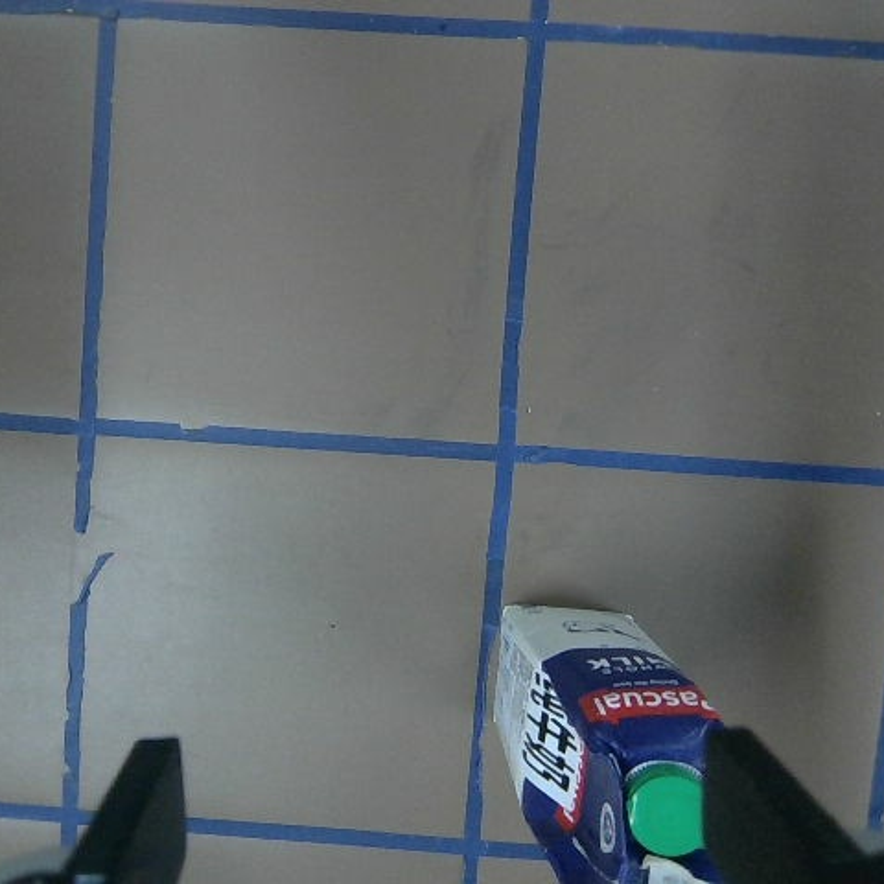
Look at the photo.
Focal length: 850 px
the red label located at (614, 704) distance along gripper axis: 17 centimeters
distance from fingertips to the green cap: 19 centimeters
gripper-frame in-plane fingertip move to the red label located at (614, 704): right 8 centimeters, down 6 centimeters
